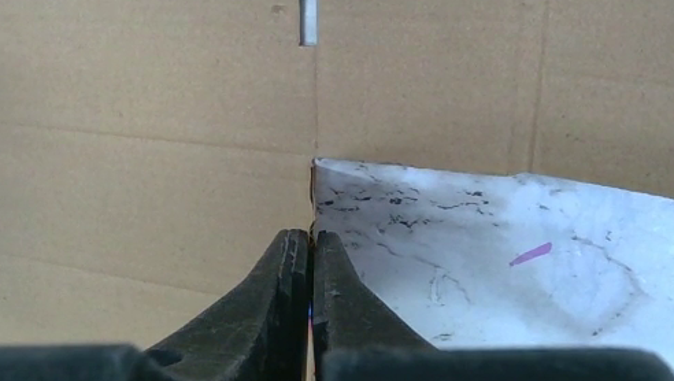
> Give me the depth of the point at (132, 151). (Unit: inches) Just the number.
7.2
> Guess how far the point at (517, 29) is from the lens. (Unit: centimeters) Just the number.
13.7
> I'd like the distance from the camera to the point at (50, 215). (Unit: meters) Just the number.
0.202
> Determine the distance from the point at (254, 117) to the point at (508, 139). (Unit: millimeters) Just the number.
69
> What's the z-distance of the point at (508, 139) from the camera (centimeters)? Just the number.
14.6
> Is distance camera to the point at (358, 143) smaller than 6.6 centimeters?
No.
